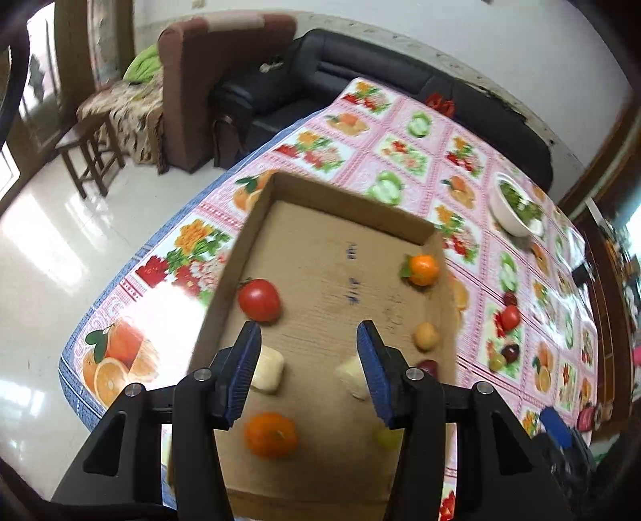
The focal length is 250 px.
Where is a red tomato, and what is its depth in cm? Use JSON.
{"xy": [259, 299], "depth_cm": 18.1}
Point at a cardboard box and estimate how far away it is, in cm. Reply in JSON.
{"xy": [332, 248], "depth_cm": 25.4}
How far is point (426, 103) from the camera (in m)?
1.016
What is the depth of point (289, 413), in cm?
16.4
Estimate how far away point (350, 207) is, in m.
0.267
